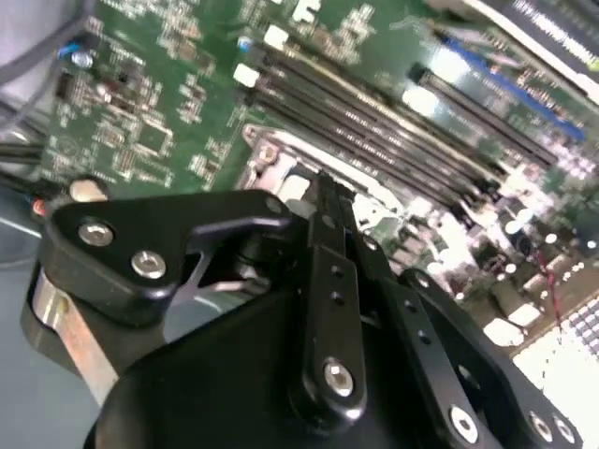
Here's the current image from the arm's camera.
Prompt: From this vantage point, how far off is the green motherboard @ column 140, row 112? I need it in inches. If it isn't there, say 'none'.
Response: around 7.6 inches

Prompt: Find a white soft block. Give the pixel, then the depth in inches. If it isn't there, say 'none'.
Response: none

